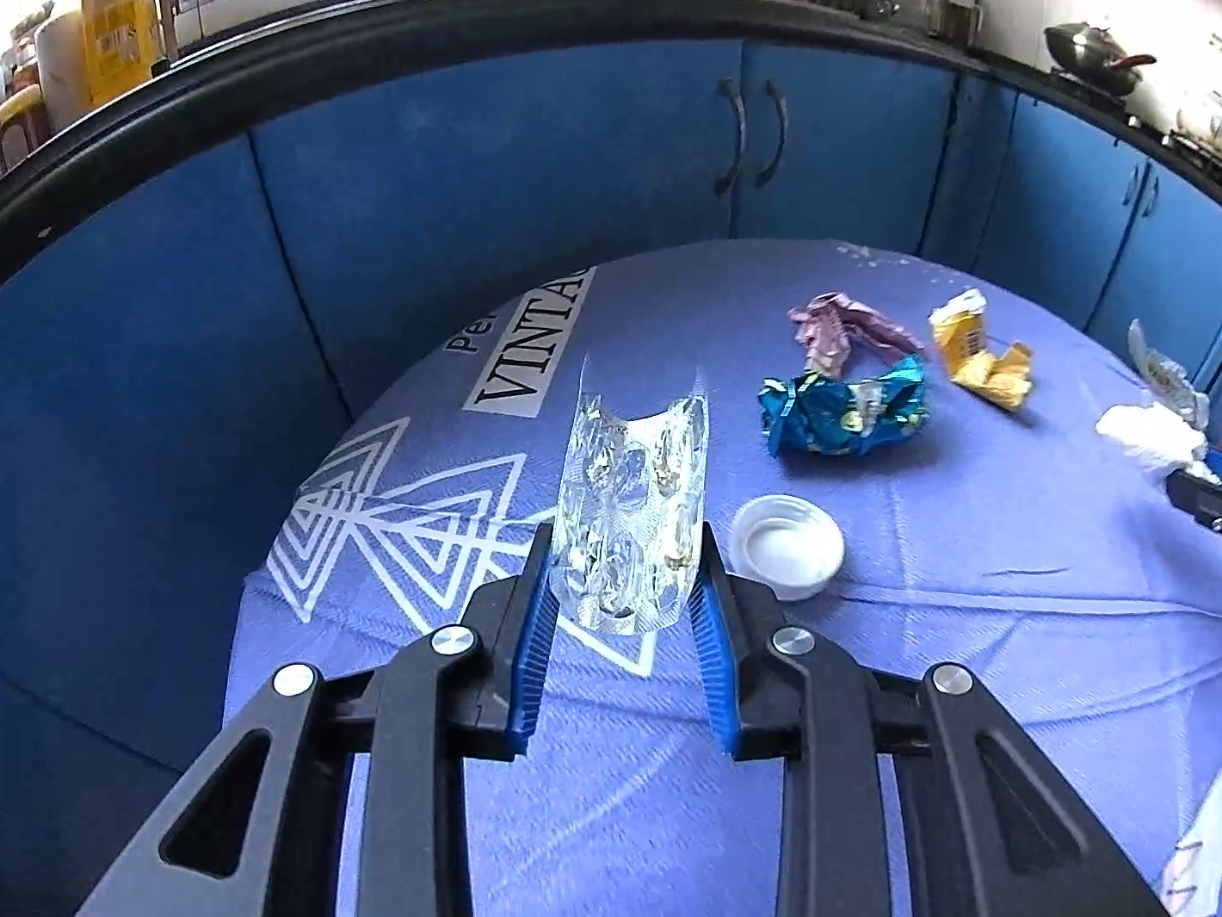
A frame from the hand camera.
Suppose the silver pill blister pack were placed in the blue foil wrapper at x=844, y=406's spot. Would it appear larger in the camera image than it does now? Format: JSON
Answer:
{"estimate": "no"}
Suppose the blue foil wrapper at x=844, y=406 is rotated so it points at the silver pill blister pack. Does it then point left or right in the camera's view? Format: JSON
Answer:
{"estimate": "left"}
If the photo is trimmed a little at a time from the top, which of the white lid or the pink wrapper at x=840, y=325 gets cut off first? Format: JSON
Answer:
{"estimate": "the pink wrapper"}
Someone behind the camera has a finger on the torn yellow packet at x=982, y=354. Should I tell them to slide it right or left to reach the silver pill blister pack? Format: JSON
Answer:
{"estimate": "left"}
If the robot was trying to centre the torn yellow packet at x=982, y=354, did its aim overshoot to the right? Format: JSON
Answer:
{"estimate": "no"}
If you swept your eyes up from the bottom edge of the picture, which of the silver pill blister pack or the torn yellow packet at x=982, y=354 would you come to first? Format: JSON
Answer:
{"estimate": "the silver pill blister pack"}
